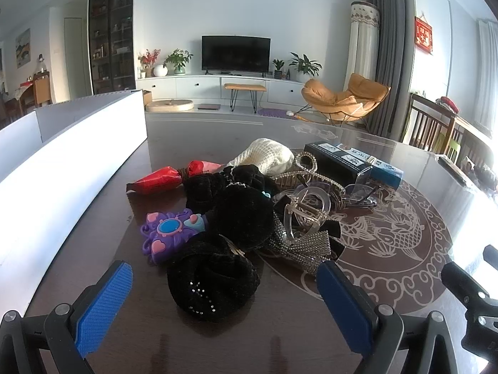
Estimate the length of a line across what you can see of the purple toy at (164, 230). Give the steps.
Physical size ≈ 5.9 cm
Opposite edges: (142, 248), (190, 210)
Size in the image = √((190 - 142)² + (248 - 210)²) = 61 px
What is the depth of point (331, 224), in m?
0.181
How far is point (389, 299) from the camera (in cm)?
15.0
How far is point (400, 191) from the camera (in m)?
0.299
